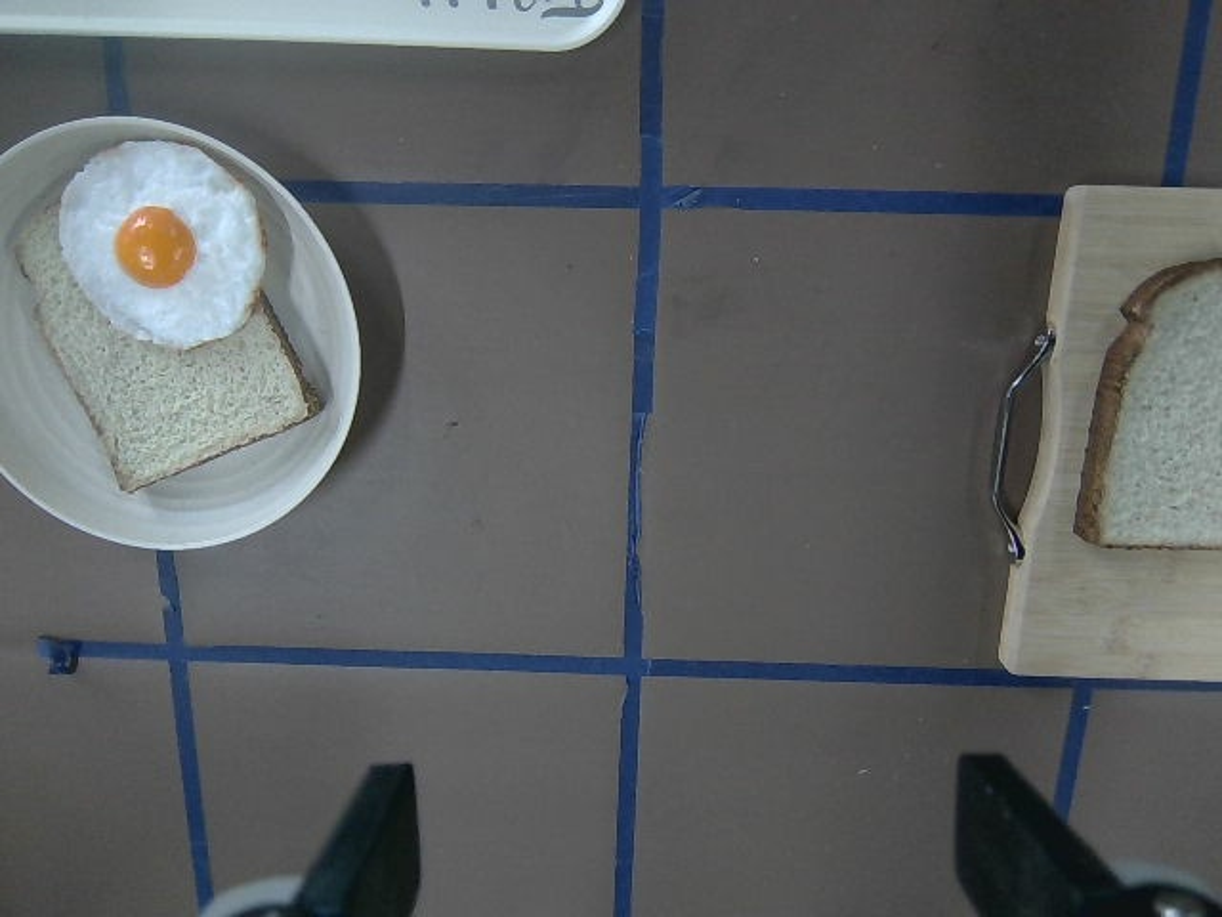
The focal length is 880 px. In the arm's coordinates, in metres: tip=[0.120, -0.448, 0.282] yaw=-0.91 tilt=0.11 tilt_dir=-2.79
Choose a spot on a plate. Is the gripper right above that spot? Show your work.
Plate: pixel (52, 459)
Where the gripper would land: (660, 461)
Gap right in the picture ≈ -0.300 m
Gap up in the picture ≈ 0.007 m
Picture right, in the arm's axes = (cos(yaw), sin(yaw)) = (cos(-0.91), sin(-0.91)) = (0.614, -0.790)
Picture up, in the arm's axes = (-sin(yaw), cos(yaw)) = (0.790, 0.614)
Move = gap right × picture right + gap up × picture up = -0.300 × (0.614, -0.790) + 0.007 × (0.790, 0.614) = (-0.179, 0.241) m
Target = tip + move = (0.120, -0.448) + (-0.179, 0.241) = (-0.059, -0.207) m
Distance to move = √((-0.179)² + 0.241²) = 0.300 m
Lined up (within 0.02 m)? 0.300 ≥ 0.02, so no
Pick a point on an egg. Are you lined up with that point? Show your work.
Egg: pixel (159, 228)
Where the gripper would land: (660, 461)
Gap right in the picture ≈ -0.219 m
Gap up in the picture ≈ 0.114 m
Picture right, in the arm's axes = (cos(yaw), sin(yaw)) = (cos(-0.91), sin(-0.91)) = (0.614, -0.790)
Picture up, in the arm's axes = (-sin(yaw), cos(yaw)) = (0.790, 0.614)
Move = gap right × picture right + gap up × picture up = -0.219 × (0.614, -0.790) + 0.114 × (0.790, 0.614) = (-0.044, 0.243) m
Target = tip + move = (0.120, -0.448) + (-0.044, 0.243) = (0.076, -0.205) m
Distance to move = √((-0.044)² + 0.243²) = 0.247 m
Lined up (within 0.02 m)? 0.247 ≥ 0.02, so no
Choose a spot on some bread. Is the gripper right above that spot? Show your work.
Bread: pixel (1152, 469)
Where the gripper would land: (660, 461)
Gap right in the picture ≈ 0.229 m
Gap up in the picture ≈ -0.001 m
Picture right, in the arm's axes = (cos(yaw), sin(yaw)) = (cos(-0.91), sin(-0.91)) = (0.614, -0.790)
Picture up, in the arm's axes = (-sin(yaw), cos(yaw)) = (0.790, 0.614)
Move = gap right × picture right + gap up × picture up = 0.229 × (0.614, -0.790) + (-0.001) × (0.790, 0.614) = (0.140, -0.182) m
Target = tip + move = (0.120, -0.448) + (0.140, -0.182) = (0.260, -0.630) m
Distance to move = √(0.140² + (-0.182)²) = 0.230 m
Lined up (within 0.02 m)? 0.230 ≥ 0.02, so no
